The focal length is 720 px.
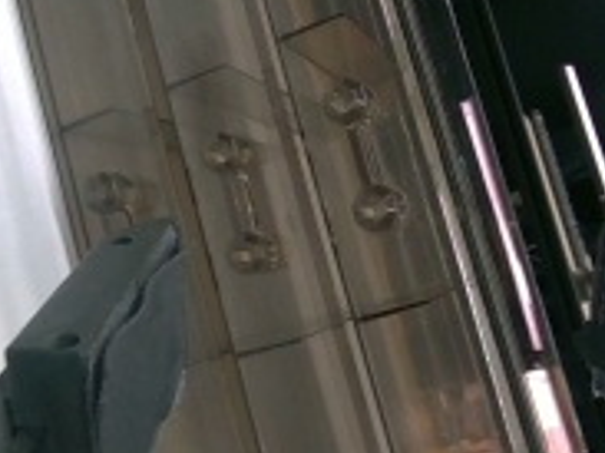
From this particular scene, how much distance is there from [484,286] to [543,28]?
2.026 m

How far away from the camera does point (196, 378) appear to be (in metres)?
0.183

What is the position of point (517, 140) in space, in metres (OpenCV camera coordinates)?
(0.417, -0.167, 1.379)

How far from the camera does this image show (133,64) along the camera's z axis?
0.623 feet

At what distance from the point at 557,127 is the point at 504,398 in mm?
1712

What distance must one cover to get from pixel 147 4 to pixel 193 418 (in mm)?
108

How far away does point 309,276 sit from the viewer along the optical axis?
0.569 feet

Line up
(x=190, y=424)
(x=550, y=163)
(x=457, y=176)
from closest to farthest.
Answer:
(x=457, y=176)
(x=190, y=424)
(x=550, y=163)

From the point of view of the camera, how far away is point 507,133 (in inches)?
54.45

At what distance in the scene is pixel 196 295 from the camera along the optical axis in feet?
0.602

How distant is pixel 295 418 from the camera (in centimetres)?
17.5

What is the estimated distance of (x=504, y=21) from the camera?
6.689ft

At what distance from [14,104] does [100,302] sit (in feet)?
0.438

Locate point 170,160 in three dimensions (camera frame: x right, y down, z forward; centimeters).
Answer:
(-3.4, -1.7, 18.6)

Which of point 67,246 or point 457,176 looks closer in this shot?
point 457,176

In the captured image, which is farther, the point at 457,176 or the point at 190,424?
the point at 190,424

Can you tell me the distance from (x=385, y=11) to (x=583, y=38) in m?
1.988

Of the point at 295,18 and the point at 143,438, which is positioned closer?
the point at 143,438

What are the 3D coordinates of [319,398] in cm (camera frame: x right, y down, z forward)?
(0.4, 4.1, 17.2)

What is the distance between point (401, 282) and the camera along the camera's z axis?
166 mm

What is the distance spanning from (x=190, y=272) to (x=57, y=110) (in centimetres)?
5.9

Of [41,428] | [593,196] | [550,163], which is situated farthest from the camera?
[593,196]

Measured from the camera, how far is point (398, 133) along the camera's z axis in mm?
165
